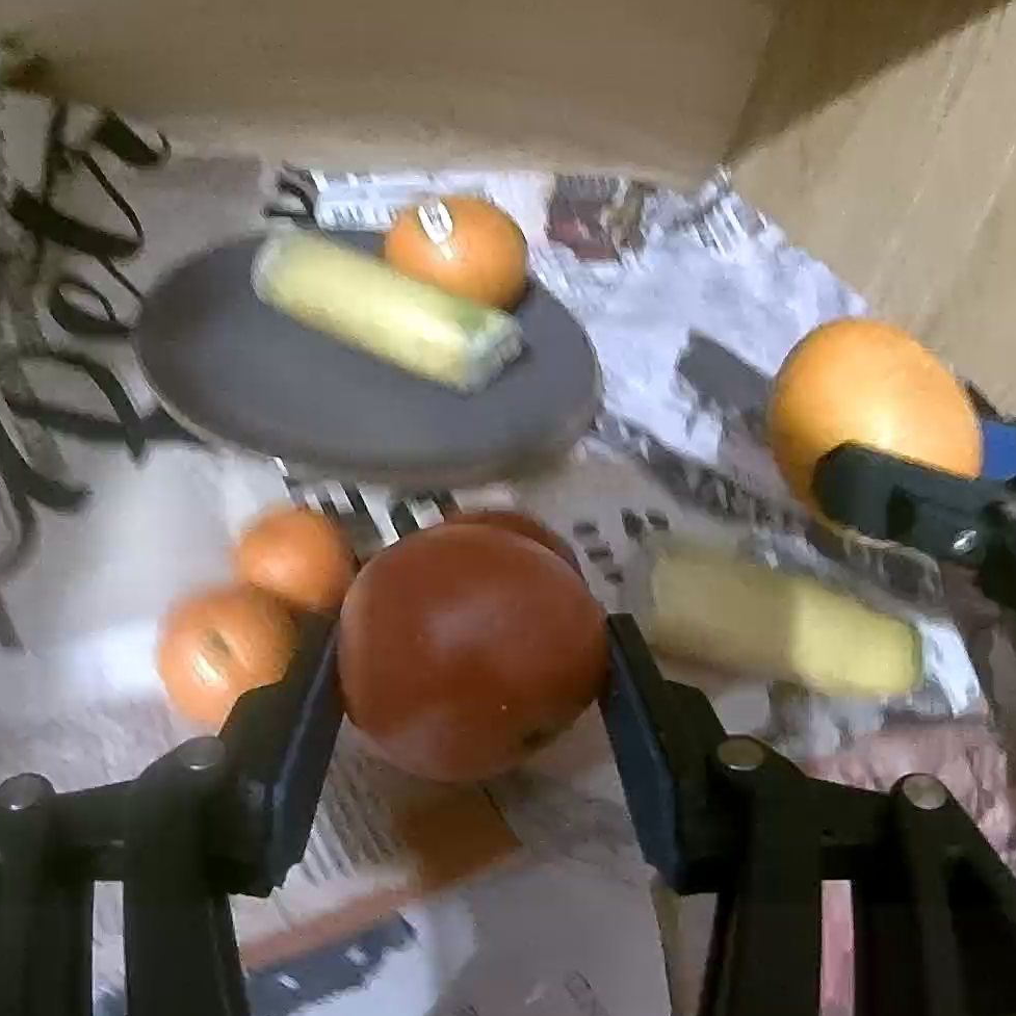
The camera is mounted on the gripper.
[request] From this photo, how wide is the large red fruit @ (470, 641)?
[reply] To grasp the large red fruit @ (470, 641), the gripper must open about 43 mm.
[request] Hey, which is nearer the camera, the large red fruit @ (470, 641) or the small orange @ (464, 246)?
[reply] Between the large red fruit @ (470, 641) and the small orange @ (464, 246), the one that comes first in depth is the large red fruit.
